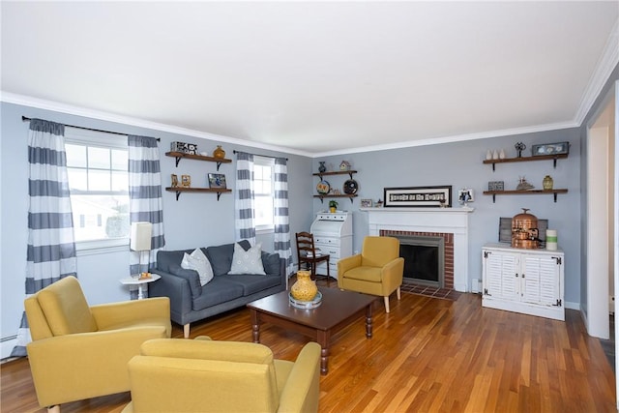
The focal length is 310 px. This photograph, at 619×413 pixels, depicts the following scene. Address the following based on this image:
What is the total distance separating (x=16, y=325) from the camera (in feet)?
9.73

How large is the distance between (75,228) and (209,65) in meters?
2.46

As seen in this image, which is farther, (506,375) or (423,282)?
(423,282)

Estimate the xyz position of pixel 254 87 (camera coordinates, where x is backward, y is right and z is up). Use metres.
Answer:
(-2.78, -0.49, 1.07)

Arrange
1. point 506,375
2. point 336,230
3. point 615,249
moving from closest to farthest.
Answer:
point 615,249 → point 506,375 → point 336,230

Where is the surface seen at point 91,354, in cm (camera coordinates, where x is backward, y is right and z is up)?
(-205, -144, -98)

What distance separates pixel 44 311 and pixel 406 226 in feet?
15.8

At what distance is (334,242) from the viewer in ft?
19.0

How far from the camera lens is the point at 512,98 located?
3129mm

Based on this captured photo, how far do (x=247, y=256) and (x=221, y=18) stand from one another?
3.13 metres

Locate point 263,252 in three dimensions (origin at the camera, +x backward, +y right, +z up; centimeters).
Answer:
(-452, -67, -68)

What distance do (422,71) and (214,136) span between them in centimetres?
323

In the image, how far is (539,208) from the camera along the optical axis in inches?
171

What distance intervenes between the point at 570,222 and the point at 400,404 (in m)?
3.63

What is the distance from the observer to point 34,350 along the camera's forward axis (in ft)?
6.41

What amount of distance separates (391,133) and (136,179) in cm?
357

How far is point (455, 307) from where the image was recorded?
4176 mm

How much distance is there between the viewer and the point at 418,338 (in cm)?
325

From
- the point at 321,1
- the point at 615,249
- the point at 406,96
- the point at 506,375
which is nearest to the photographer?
the point at 321,1

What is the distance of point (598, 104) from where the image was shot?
9.18 feet

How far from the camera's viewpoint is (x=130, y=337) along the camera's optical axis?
6.95 feet

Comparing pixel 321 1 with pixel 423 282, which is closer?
pixel 321 1

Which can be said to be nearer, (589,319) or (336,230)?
(589,319)
